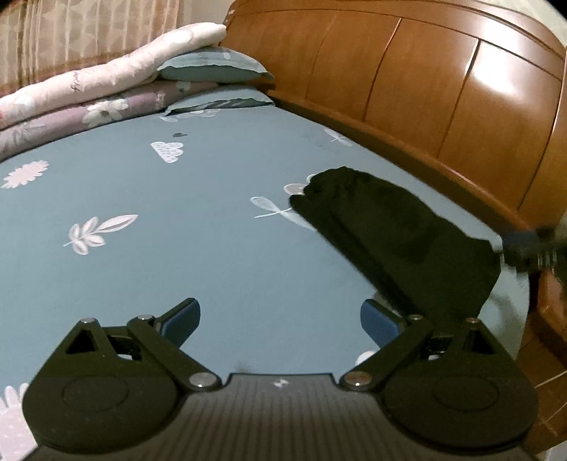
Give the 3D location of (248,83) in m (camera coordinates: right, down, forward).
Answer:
(-0.131, -0.635, 0.940)

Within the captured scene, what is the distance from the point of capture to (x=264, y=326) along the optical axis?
10.26 inches

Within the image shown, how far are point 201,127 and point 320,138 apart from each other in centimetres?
33.7

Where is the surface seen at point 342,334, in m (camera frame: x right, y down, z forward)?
(0.066, 0.100, 0.264)

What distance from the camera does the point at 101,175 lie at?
0.426 m

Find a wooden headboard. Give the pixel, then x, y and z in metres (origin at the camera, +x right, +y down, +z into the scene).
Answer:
(425, 88), at (0.380, -0.396, 0.535)

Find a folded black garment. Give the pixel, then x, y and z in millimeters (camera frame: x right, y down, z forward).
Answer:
[389,233], at (162, -9, 368)

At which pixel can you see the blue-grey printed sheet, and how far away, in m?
(212, 248), 0.331 m

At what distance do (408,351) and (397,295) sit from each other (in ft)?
0.831

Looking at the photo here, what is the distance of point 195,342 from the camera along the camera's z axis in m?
0.232

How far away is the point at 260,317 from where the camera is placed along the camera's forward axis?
0.267 metres

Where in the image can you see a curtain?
[88, 32]

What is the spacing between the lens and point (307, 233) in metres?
0.384

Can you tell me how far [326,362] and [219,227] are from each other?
22.7 centimetres

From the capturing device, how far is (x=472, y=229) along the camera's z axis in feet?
1.570

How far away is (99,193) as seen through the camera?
38.2 centimetres

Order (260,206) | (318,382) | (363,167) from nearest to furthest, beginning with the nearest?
(318,382) → (260,206) → (363,167)

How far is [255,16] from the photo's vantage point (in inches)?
36.56

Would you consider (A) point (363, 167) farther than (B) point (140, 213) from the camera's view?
Yes

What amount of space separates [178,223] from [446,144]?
2.051 ft

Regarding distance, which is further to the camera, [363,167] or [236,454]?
[363,167]
